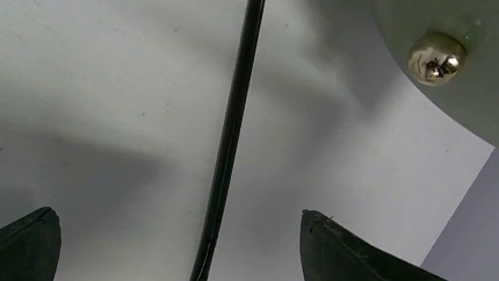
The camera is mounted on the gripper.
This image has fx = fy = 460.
<question>How wide do my fingers need to spread to hold the brass knob? I need it in metres. Reply in plain English.</question>
<answer>The brass knob: about 0.022 meters.</answer>
<question>how far away is the brass knob from the camera in this shot
I need it in metres. Reply in plain English.</question>
<answer>0.193 meters or so.</answer>
